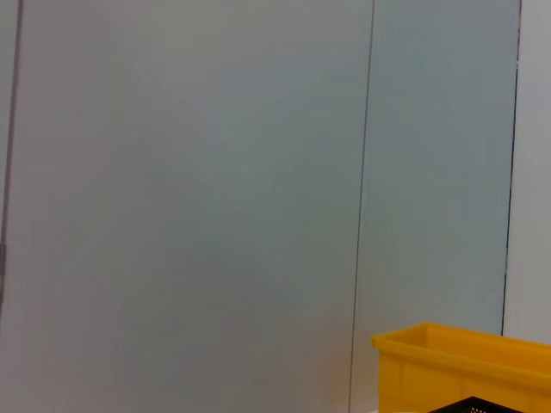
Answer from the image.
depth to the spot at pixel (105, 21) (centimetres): 41.5
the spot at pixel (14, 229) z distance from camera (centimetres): 37.9
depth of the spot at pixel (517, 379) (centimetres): 45.0
